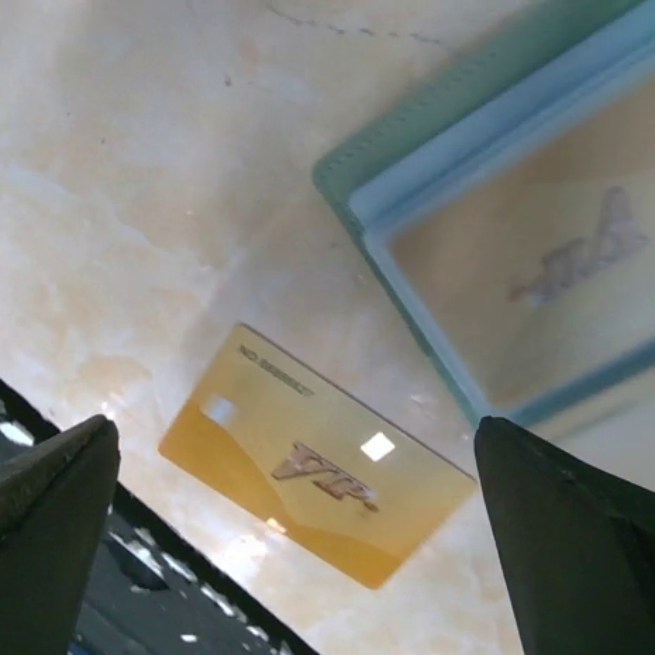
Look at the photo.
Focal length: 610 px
What's your best estimate of how long the gold credit card at (272, 435) is? Reply in plain English. From one end to the other, the gold credit card at (272, 435) is roughly 84mm.
